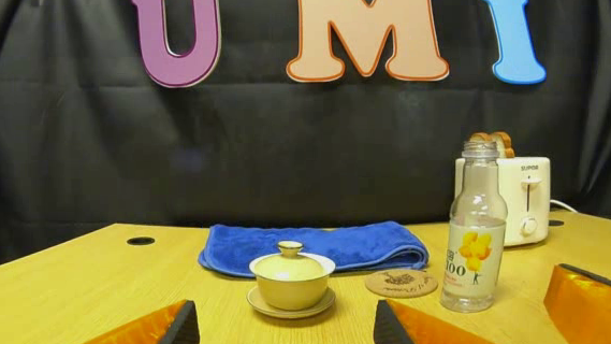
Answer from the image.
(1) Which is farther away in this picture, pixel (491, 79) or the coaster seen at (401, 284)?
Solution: The more distant is pixel (491, 79).
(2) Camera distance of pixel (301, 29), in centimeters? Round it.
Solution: Approximately 64 centimeters.
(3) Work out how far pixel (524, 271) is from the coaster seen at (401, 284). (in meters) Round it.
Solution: Just about 0.18 meters.
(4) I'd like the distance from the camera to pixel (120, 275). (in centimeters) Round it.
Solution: Close to 40 centimeters.
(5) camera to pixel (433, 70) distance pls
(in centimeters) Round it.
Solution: Approximately 66 centimeters.
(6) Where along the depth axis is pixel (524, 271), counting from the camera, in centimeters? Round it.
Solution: It's about 38 centimeters away.
